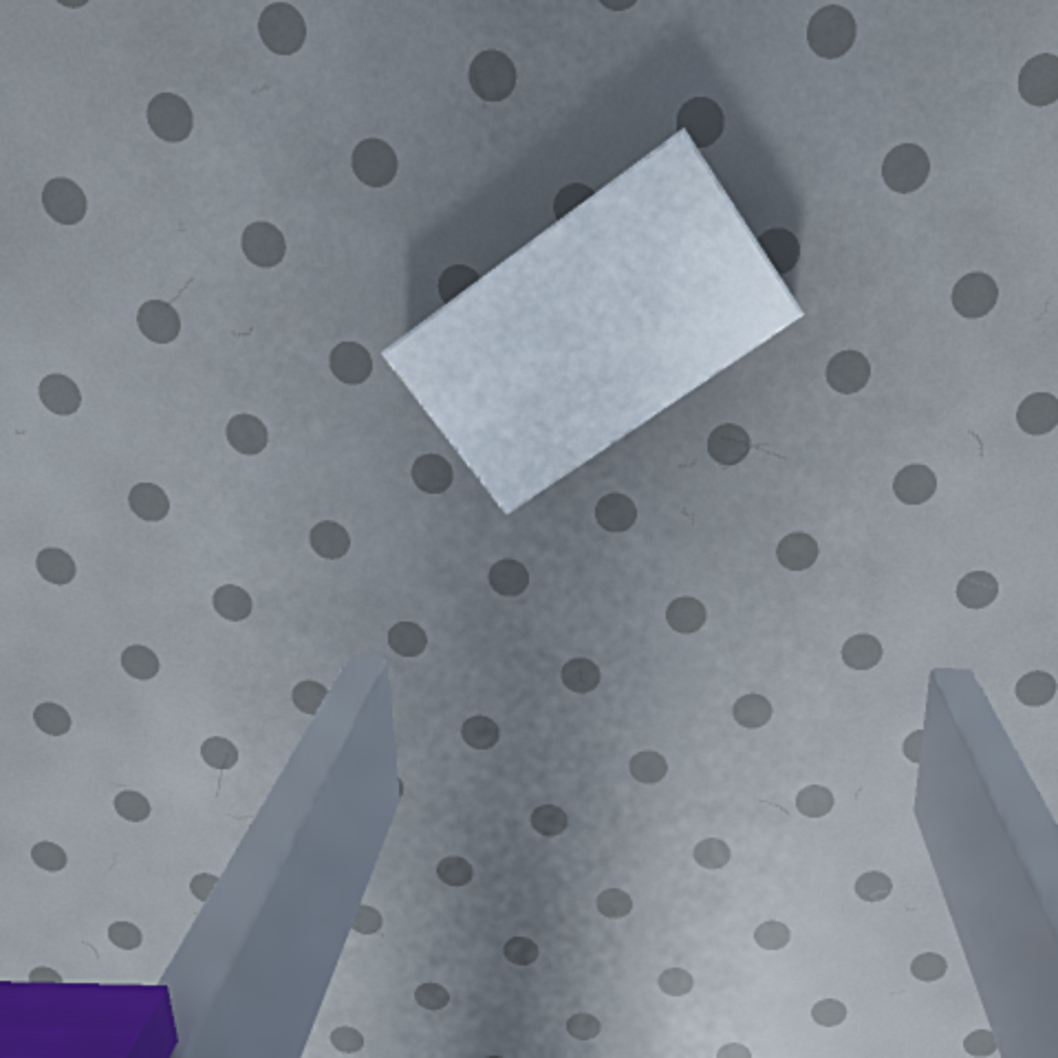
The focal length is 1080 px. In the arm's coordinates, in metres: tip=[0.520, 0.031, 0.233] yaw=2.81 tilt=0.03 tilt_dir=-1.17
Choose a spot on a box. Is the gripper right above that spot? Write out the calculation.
Box: pixel (596, 325)
Where the gripper would land: (669, 446)
Offset right in the picture ≈ -0.016 m
Offset up in the picture ≈ 0.033 m
Picture right, in the arm's axes = (cos(yaw), sin(yaw)) = (cos(2.81), sin(2.81)) = (-0.946, 0.326)
Picture up, in the arm's axes = (-sin(yaw), cos(yaw)) = (-0.326, -0.946)
Move = offset right × picture right + offset up × picture up = -0.016 × (-0.946, 0.326) + 0.033 × (-0.326, -0.946) = (0.004, -0.036) m
Goal = tip + move = (0.520, 0.031) + (0.004, -0.036) = (0.524, -0.005) m
Length of the move = √(0.004² + (-0.036)²) = 0.036 m
Lined up (within 0.02 m)? 0.036 ≥ 0.02, so no
